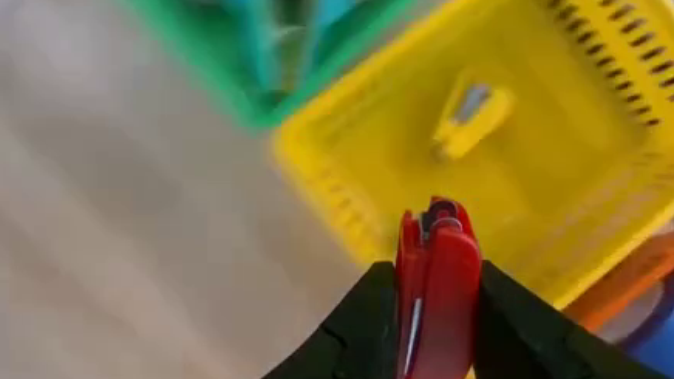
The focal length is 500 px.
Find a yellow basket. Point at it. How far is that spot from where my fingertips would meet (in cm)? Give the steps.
Where the fingertips would meet: pixel (439, 281), depth: about 10.9 cm
Yellow basket: pixel (629, 126), depth: about 23.7 cm
Ahead = object depth - fingertip depth = 23.7 - 10.9 = 12.8 cm
Right of the fingertips: about 10.3 cm
Down from the fingertips: about -5.2 cm
Straight-line distance = sqrt(ahead^2 + right^2 + down^2) = sqrt(12.8^2 + 10.3^2 + (-5.2)^2) = 17.2 cm
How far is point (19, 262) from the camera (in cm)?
21.8
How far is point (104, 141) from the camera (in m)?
0.22
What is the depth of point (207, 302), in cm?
22.6
